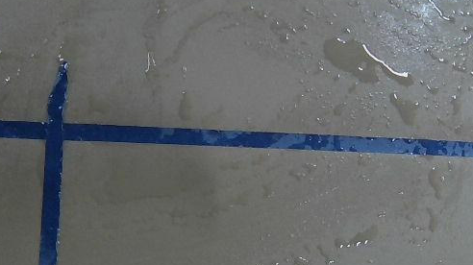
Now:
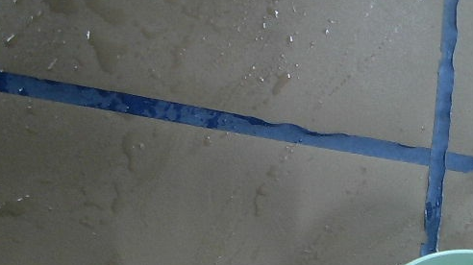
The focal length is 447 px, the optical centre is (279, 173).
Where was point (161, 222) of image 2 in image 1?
[464, 234]
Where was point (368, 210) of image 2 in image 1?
out of view
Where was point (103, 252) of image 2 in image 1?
[428, 262]
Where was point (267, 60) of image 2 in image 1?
out of view
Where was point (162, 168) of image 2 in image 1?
[459, 193]
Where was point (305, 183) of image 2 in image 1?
out of view
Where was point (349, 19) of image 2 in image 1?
out of view
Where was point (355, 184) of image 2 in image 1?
out of view
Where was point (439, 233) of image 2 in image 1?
out of view
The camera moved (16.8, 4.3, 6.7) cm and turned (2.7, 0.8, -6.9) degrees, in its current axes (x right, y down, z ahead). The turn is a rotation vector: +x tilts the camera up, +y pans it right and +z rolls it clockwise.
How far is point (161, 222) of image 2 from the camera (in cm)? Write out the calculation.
Same point in image 1: (464, 234)
Lens distortion: small
With the camera's turn undone = (464, 234) rotated by (-2.7, -0.8, 6.9) degrees = (448, 277)
Shift in x = 448 - 161 = 287 px
Pixels from centre = 448 - 279 = 169 px
Depth = (focal length * move right - pixels from centre * move ahead) / shift = (447 * 16.8 - 169 * 6.7) / 287 = (7509.6 - 1132.3) / 287 = 6377.3 / 287 = 22.2 cm
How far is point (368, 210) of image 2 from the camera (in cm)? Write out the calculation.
Same point in image 1: out of view, so can't triangulate
Depth by eye ≈ 24.0 cm
